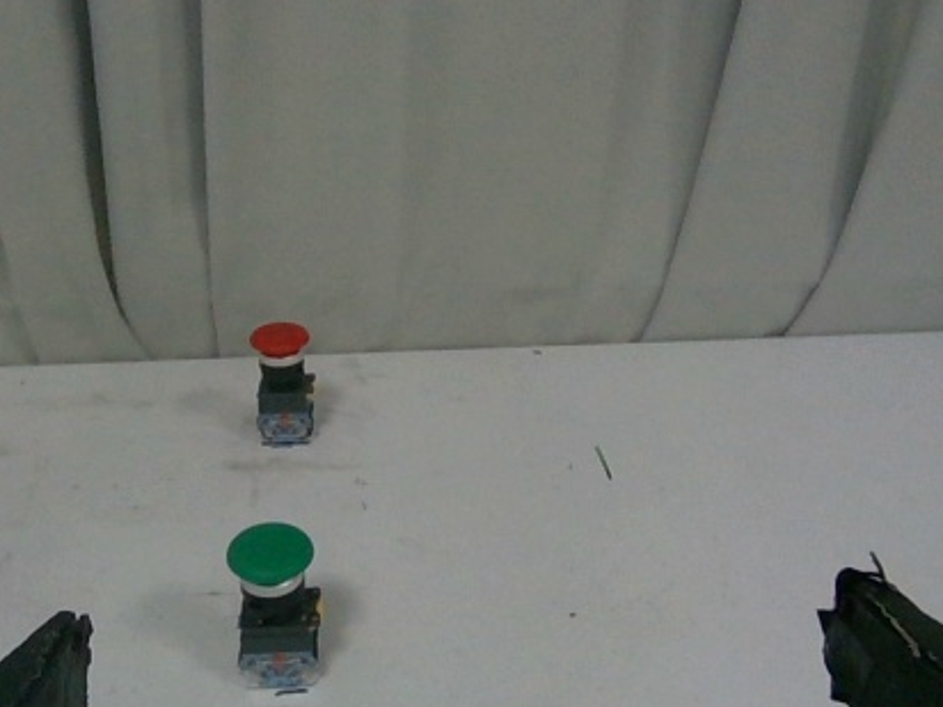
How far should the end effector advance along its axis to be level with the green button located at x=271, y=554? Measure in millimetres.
236 millimetres or so.
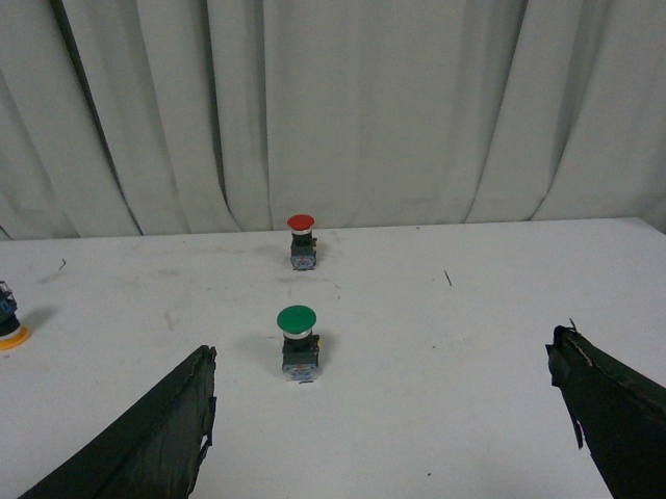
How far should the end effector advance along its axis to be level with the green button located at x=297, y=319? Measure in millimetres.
236 millimetres or so.
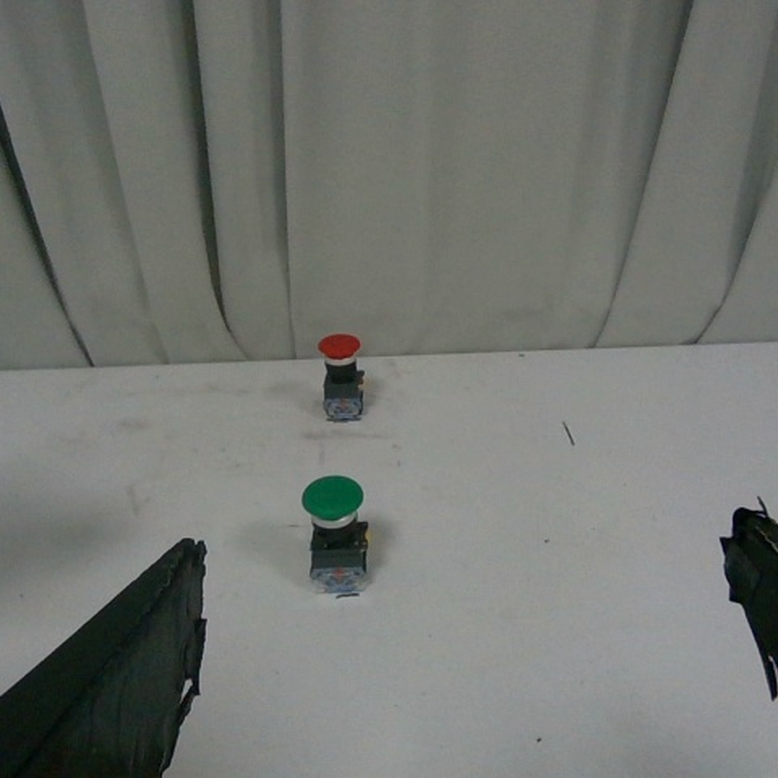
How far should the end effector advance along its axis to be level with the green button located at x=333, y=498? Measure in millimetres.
236 millimetres or so.
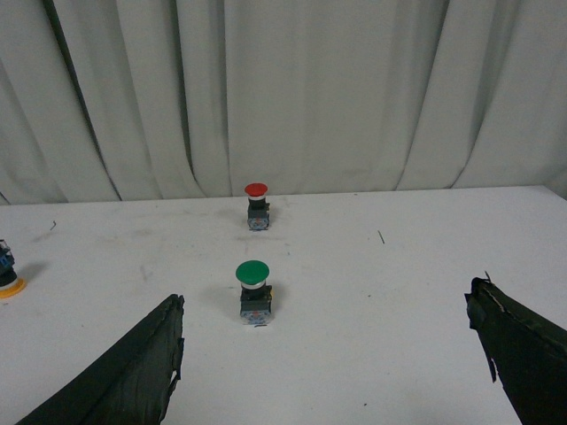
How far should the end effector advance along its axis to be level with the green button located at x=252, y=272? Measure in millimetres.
236 millimetres or so.
